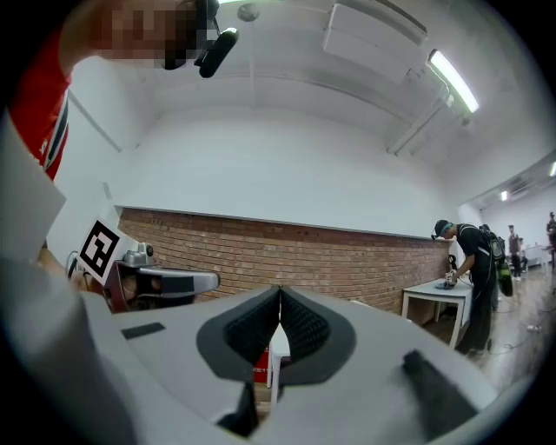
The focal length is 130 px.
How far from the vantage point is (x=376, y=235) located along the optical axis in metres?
1.35

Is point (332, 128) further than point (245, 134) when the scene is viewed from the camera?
Yes

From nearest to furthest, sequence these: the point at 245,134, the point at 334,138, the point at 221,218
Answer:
the point at 221,218
the point at 245,134
the point at 334,138

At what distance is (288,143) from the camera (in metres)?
1.41

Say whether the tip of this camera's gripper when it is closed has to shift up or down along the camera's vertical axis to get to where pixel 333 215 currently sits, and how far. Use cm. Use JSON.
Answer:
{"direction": "up", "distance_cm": 13.2}

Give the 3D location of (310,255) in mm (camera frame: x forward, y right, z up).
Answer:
(1222, 300, -314)

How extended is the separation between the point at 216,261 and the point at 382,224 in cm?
176.9

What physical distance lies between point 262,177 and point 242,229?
54.5 centimetres

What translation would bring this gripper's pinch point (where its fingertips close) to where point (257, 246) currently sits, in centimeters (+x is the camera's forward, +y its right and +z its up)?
(109.8, -19.5, -16.3)

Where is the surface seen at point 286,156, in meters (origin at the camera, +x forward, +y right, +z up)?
(1.348, 0.076, 0.729)

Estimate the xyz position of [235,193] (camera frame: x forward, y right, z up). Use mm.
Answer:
(1174, -405, 279)

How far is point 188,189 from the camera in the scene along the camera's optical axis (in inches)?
45.10

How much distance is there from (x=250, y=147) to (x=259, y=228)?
0.92 metres

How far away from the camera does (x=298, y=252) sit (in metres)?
1.22

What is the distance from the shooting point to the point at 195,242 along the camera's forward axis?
45.54 inches

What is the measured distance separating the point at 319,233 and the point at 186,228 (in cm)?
136.4

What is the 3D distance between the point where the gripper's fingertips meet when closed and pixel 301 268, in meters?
1.16

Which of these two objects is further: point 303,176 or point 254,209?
point 303,176

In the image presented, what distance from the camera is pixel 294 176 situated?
50.66 inches

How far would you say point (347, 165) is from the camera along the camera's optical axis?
55.65 inches

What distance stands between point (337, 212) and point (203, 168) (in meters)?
1.45

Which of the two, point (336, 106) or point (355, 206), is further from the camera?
point (336, 106)

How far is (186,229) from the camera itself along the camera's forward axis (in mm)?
1183

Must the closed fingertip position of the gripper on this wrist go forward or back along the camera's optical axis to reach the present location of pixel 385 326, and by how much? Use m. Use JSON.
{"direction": "back", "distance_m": 0.065}

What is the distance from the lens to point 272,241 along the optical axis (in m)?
1.23

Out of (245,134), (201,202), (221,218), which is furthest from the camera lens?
(245,134)

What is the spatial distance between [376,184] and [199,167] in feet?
6.83
